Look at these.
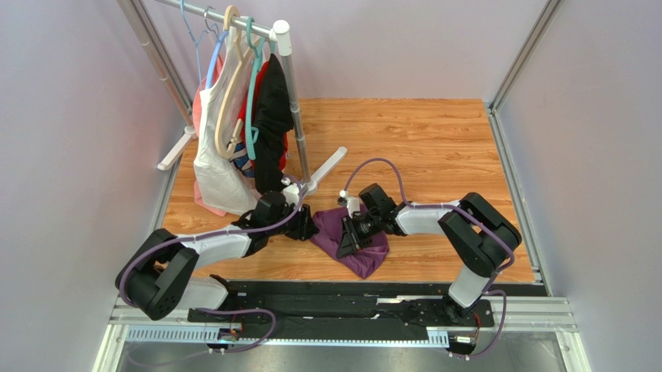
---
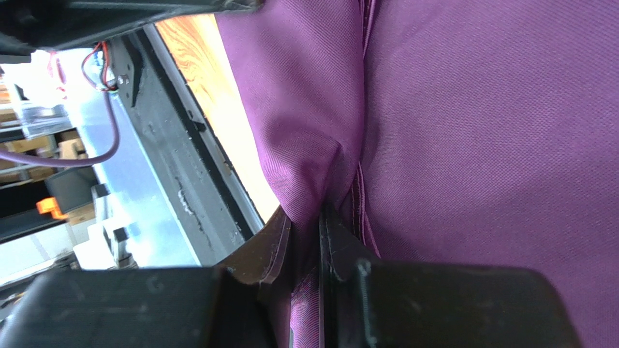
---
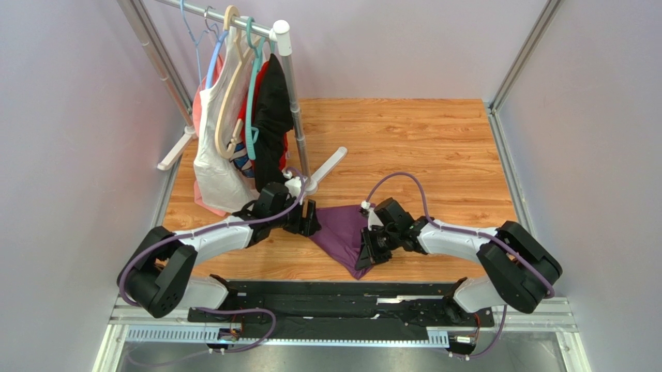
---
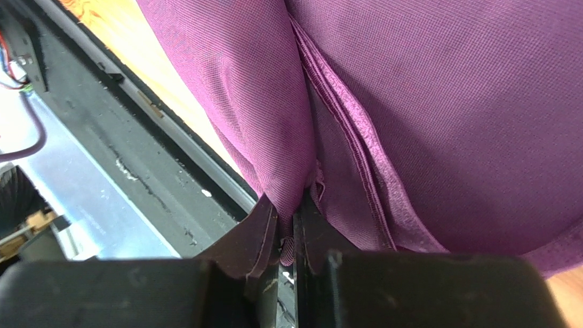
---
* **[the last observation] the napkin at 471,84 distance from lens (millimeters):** 91
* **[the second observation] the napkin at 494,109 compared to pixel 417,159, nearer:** napkin at 494,109
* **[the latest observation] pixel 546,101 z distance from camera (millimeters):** 82
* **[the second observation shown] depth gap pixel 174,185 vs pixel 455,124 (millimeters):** 217
